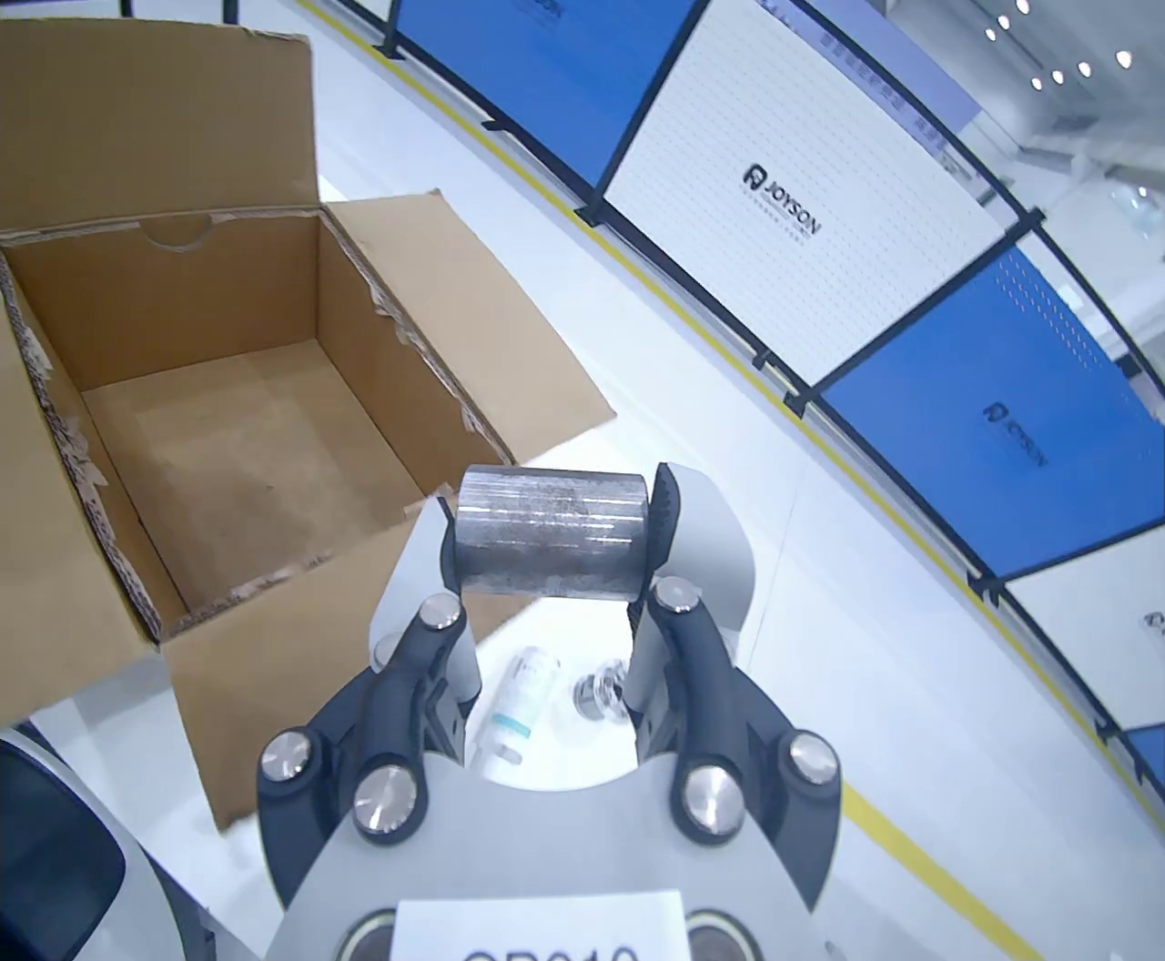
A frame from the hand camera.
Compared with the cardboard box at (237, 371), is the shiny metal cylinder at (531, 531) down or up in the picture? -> down
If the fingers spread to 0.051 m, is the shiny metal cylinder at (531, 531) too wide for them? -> Nope
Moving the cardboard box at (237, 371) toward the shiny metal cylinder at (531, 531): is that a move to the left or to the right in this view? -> right
